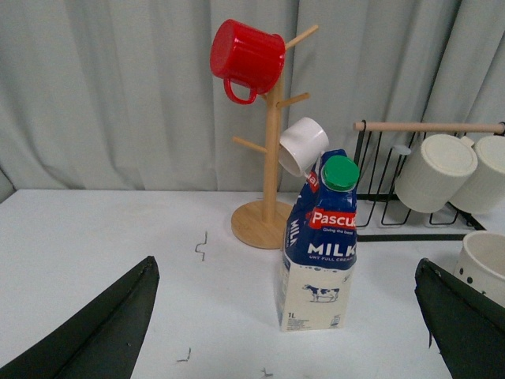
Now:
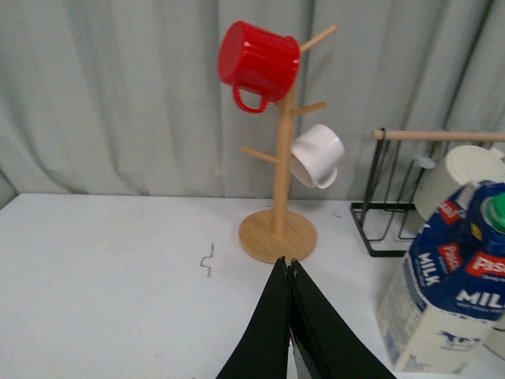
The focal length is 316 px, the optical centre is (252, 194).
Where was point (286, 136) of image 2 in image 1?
[274, 128]
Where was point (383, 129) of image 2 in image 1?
[364, 121]
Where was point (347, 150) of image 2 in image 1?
[333, 142]
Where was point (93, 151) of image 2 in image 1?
[91, 147]
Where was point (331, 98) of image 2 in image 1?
[316, 93]
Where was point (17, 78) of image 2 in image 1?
[19, 76]
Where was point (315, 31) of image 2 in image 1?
[299, 31]
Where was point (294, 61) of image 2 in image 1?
[280, 56]
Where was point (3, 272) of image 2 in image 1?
[5, 261]
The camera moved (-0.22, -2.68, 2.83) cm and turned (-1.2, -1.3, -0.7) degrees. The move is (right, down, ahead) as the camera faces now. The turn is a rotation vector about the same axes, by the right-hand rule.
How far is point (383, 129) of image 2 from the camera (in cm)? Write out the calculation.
Match in image 1: (364, 121)
Lens distortion: small
Corrected for the turn = (364, 121) rotated by (1.2, 1.3, 0.7) degrees = (374, 115)
Disparity in y = 115 - 129 = -14 px
Pixels from centre = 115 - 194 = -79 px
Depth = (focal length * move down - pixels from centre * move ahead) / disparity = (316 * (-2.68) - (-79) * 2.83) / (-14) = (-846.88 - (-223.57)) / (-14) = -623.31 / (-14) = 44.5 cm
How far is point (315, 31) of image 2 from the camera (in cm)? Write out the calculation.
Match in image 1: (299, 31)
Lens distortion: small
Corrected for the turn = (299, 31) rotated by (1.2, 1.3, 0.7) degrees = (309, 23)
Disparity in y = 23 - 31 = -8 px, too small to triangulate
Estimated depth ~ 41.6 cm
